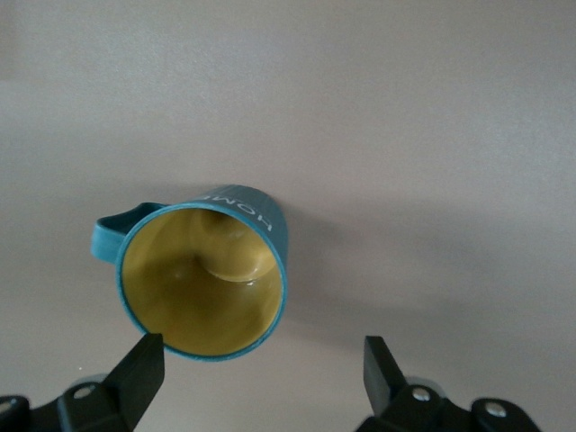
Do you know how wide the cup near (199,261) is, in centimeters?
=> 8.3
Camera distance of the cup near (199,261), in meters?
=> 0.261
